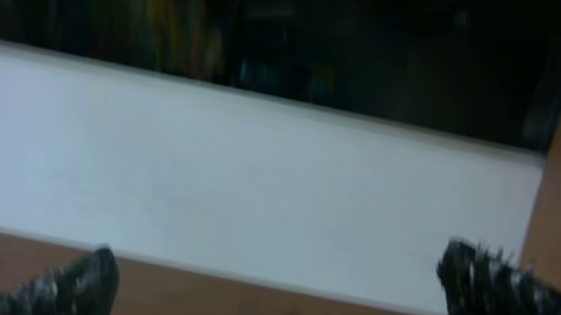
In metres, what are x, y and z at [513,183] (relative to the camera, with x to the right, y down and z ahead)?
(0.480, 0.055, 0.675)

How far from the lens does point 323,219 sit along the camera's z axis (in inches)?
26.60

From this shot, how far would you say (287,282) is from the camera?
0.695 metres

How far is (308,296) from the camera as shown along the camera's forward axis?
67.0 cm

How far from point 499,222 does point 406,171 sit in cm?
23.0

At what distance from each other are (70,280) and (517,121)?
81.1cm

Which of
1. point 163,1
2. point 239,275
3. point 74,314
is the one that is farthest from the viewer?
point 239,275

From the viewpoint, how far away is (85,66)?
0.615 metres

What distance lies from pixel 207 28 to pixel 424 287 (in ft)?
2.312

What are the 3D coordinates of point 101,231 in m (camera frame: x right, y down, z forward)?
(-0.375, 0.156, 0.665)

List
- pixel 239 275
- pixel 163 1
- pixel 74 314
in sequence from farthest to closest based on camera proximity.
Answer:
pixel 239 275 → pixel 163 1 → pixel 74 314

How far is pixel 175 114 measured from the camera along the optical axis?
0.635 metres

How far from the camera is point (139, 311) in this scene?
0.515 meters

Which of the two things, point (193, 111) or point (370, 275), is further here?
point (370, 275)

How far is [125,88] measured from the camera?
62.3cm

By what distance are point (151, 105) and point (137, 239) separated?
0.928 feet

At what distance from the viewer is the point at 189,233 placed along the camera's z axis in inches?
26.46

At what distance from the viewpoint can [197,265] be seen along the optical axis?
0.683 metres

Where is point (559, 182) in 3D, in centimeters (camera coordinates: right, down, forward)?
(53.1, 4.8, 62.6)

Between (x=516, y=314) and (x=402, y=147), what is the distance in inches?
24.58

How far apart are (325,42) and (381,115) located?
0.604 feet

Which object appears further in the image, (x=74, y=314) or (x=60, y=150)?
(x=60, y=150)

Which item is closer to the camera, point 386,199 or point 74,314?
point 74,314
